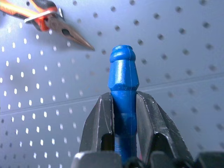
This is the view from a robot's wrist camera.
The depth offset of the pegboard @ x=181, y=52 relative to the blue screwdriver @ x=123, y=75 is 64 millimetres.
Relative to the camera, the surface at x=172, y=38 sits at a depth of 158 millimetres.
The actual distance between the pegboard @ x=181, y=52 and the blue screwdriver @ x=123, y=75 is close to 101 millimetres.
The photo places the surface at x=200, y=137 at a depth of 162 millimetres.
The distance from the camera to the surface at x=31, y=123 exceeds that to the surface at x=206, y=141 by 54 millimetres.
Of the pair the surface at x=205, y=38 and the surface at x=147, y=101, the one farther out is the surface at x=205, y=38.
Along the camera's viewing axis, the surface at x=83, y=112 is 191 millimetres out.
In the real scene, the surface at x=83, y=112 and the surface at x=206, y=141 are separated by 157 millimetres, point to point.
